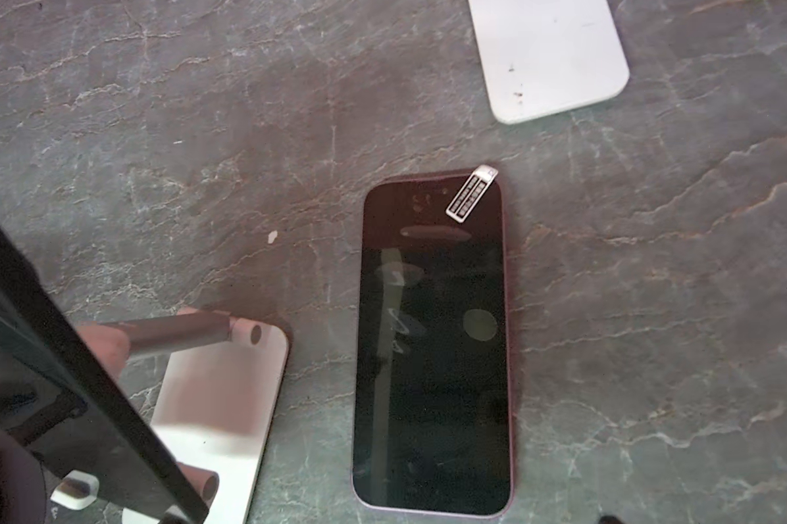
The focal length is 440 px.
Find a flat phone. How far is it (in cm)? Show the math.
Position in the image: (433, 348)
Endpoints: (357, 338), (508, 342)
Size in the image = √((508 − 357)² + (342 − 338)²) = 151 px
Real size ≈ 7.1 cm
Depth = focal length × real size ÷ size in the image = 440 × 7.1 ÷ 151 = 20.7 cm
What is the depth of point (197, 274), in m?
0.26
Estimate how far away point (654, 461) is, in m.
0.18
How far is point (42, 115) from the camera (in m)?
0.32
